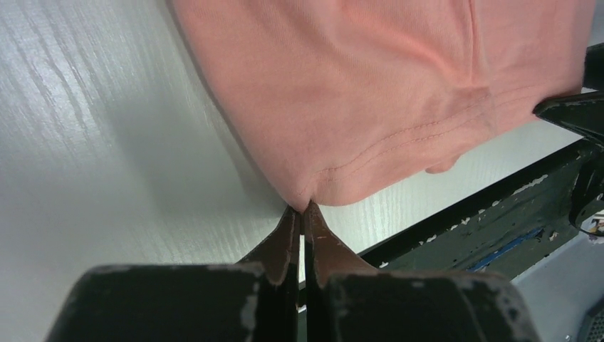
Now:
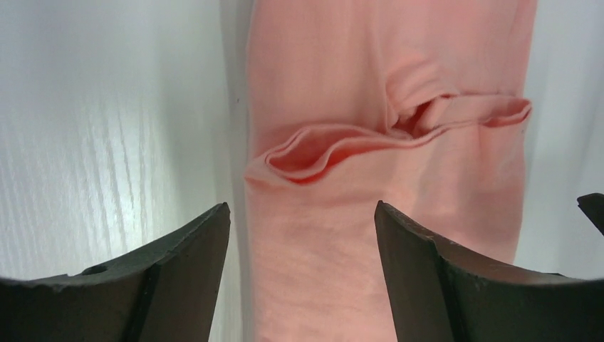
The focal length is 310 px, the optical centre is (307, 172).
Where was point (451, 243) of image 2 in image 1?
on the gripper
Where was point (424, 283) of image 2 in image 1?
on the gripper
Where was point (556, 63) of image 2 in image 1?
out of view
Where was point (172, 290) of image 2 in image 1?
on the gripper
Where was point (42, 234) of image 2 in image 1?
out of view
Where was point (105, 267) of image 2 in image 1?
on the gripper
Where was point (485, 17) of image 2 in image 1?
out of view
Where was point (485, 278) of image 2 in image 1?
on the gripper
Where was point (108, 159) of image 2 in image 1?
out of view
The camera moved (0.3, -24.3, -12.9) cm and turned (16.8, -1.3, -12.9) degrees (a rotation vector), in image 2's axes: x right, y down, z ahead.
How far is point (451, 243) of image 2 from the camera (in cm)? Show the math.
In image 1: it moves with the camera, so can't triangulate
Estimated depth ≈ 9.6 cm
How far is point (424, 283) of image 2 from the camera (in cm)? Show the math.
In image 1: it moves with the camera, so can't triangulate
Estimated depth ≈ 8.8 cm
